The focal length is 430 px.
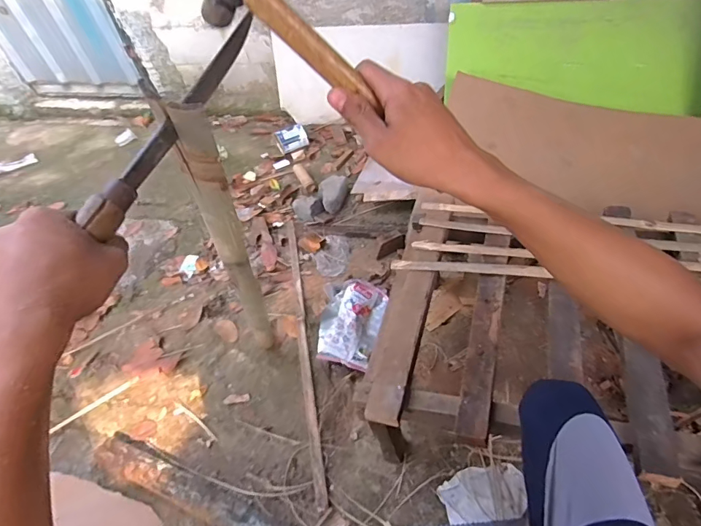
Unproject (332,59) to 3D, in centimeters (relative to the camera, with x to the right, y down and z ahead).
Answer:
(-1.2, -15.7, 32.7)

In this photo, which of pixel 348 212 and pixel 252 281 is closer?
pixel 252 281

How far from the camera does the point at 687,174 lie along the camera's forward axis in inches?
51.34

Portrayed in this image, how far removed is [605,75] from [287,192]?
1357mm

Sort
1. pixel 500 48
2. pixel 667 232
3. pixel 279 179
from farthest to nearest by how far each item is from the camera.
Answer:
pixel 279 179
pixel 500 48
pixel 667 232

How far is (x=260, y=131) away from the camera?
2.352 m

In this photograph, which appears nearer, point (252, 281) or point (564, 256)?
point (564, 256)

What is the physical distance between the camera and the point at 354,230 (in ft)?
5.394

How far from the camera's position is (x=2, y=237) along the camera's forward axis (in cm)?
34.0

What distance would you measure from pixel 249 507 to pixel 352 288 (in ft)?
1.872

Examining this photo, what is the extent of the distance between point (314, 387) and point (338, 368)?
87 millimetres

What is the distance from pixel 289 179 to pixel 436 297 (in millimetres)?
892

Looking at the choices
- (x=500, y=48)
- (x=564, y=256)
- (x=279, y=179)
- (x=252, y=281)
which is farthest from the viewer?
(x=279, y=179)

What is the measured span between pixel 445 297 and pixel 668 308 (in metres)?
1.042

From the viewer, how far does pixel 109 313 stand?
5.363 feet

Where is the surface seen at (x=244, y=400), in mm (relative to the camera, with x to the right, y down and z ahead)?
(-278, 370, 1279)

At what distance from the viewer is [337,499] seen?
3.451 ft

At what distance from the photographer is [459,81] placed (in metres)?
1.491

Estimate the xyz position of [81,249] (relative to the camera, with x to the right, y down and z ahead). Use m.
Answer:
(-0.186, -0.012, 0.337)

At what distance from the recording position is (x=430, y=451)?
1.066m

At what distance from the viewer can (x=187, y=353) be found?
1.419 metres

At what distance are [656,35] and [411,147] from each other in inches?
59.25

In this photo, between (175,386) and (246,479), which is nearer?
(246,479)
